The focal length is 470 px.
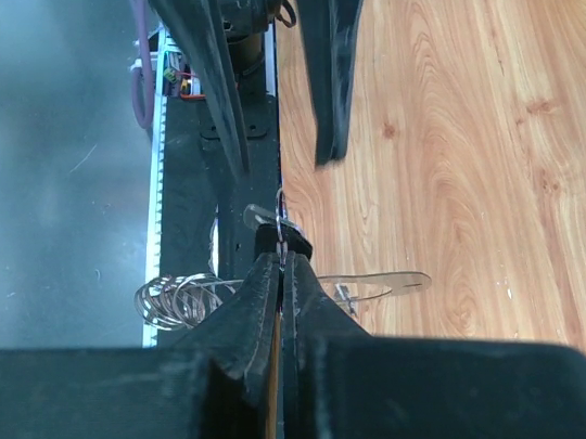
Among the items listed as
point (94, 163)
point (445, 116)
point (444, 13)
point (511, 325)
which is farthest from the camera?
point (444, 13)

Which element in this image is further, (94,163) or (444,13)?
(444,13)

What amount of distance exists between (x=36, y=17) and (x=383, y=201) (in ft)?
1.45

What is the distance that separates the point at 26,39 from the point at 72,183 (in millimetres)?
190

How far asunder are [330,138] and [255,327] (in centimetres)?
5.9

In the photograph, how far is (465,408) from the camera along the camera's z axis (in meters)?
0.03

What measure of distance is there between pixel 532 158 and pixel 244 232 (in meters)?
0.31

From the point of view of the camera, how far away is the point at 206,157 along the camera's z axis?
471mm

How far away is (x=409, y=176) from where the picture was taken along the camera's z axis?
0.48 meters

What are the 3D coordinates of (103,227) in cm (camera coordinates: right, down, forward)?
(-18.4, 0.7, 44.9)

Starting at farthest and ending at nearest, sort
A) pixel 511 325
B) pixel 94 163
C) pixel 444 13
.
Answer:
pixel 444 13 > pixel 94 163 > pixel 511 325

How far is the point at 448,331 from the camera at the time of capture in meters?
0.43

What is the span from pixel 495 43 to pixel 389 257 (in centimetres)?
28.3

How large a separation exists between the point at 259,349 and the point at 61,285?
416 mm

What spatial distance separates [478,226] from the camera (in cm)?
46.3

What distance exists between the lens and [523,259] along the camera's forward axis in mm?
455

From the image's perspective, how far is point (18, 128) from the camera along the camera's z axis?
0.48 m

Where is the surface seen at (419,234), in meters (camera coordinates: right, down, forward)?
(0.124, 0.015, 0.459)

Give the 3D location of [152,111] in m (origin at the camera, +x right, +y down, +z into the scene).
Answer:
(-0.149, -0.115, 0.486)

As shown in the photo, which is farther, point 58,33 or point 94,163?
point 58,33

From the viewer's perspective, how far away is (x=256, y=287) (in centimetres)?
11.0

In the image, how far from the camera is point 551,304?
17.46 inches
